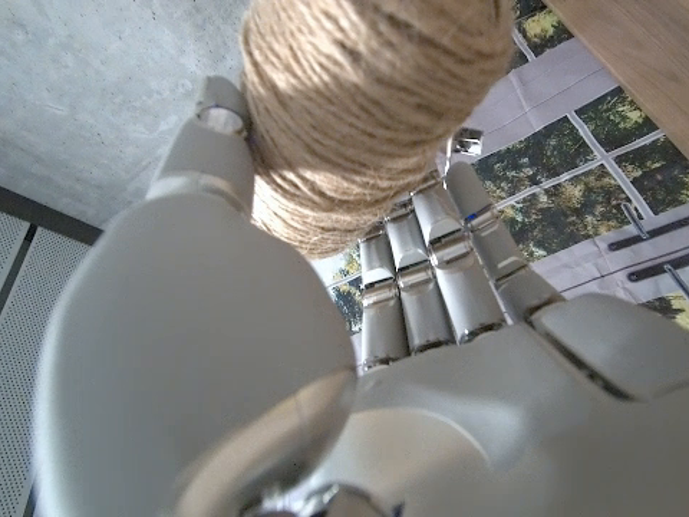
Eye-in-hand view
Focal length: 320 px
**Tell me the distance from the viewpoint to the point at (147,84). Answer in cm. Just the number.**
92.9

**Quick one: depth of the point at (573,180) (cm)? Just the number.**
49.3

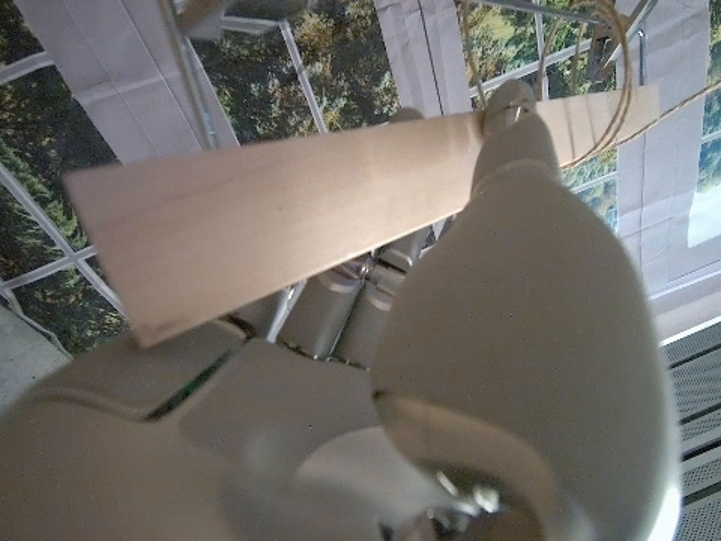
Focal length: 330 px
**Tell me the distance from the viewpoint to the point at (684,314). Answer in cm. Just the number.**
67.4

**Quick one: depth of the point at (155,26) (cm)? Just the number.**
43.7

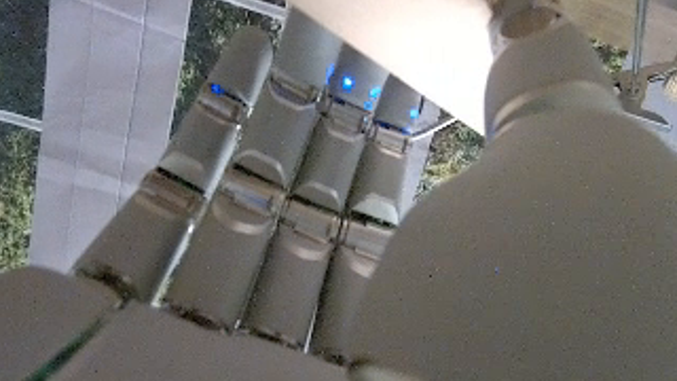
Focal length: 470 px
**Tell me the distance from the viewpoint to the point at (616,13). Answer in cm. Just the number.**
48.8

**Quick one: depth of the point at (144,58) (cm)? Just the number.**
58.5

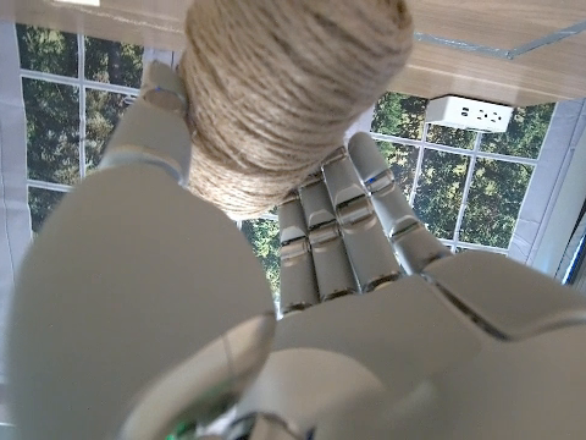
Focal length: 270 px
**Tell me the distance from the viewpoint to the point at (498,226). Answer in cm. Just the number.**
67.3

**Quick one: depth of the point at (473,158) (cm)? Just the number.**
64.9

